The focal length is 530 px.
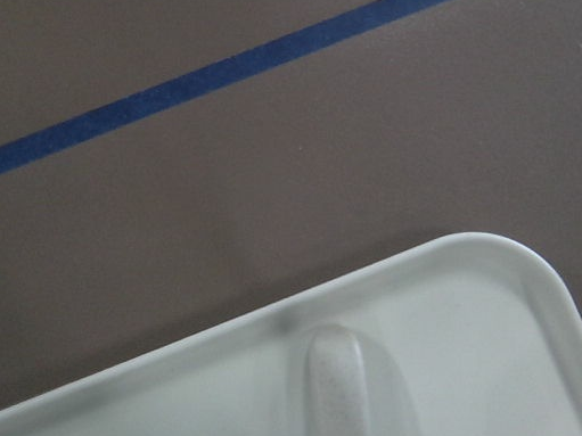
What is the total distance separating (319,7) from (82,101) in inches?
3.72

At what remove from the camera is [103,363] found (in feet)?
0.594

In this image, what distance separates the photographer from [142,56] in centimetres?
19.9

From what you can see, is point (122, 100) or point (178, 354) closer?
point (178, 354)

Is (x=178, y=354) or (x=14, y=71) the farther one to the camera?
(x=14, y=71)

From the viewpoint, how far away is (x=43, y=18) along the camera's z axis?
20.1 cm

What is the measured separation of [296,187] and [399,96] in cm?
5.1

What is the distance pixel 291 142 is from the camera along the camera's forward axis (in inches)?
7.63

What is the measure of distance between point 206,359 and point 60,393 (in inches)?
1.95

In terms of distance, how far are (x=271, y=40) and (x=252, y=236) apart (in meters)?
0.074

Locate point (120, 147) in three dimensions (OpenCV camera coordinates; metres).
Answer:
(-0.062, -0.026, 0.194)

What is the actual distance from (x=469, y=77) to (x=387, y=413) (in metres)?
0.124

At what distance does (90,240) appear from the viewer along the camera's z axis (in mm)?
188

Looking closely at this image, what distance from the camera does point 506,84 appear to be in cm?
19.7

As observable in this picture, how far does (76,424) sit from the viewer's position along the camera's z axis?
0.575 ft

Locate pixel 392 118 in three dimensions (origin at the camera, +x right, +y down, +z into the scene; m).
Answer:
(0.037, -0.036, 0.195)

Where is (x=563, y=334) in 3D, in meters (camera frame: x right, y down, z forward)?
(0.093, 0.040, 0.180)

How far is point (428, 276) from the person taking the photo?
18.3 centimetres

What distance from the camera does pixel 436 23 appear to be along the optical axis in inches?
7.92

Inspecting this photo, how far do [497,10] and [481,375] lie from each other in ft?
0.439
